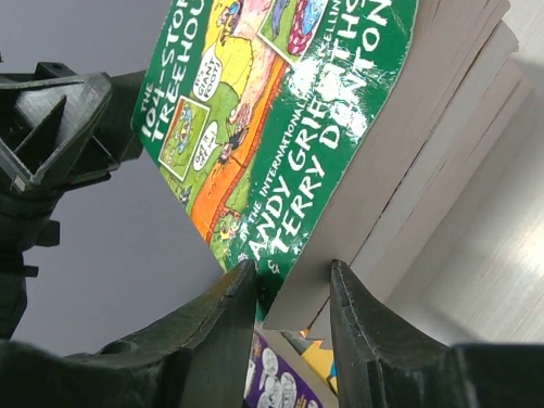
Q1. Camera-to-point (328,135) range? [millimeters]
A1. It's roughly 131 millimeters from the lens.

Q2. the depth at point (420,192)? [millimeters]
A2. Roughly 149 millimeters.

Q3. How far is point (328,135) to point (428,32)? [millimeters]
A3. Best guess: 40 millimeters.

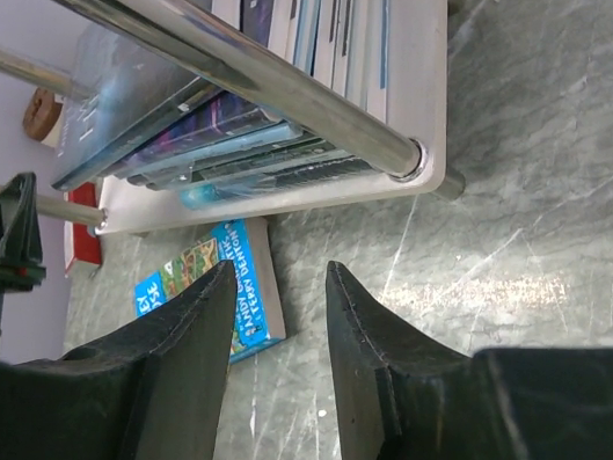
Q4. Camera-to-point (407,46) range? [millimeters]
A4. It's roughly 314 millimeters from the lens.

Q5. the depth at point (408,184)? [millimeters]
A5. Roughly 291 millimeters.

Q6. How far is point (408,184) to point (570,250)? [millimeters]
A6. Best guess: 106 millimeters.

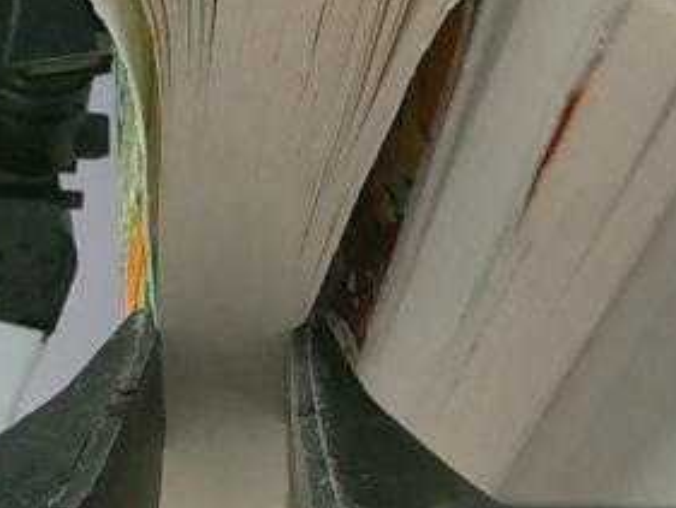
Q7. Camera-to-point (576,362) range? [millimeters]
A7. It's roughly 178 millimeters from the lens.

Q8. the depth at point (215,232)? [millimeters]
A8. Roughly 124 millimeters.

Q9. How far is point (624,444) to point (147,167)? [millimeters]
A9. Best guess: 93 millimeters.

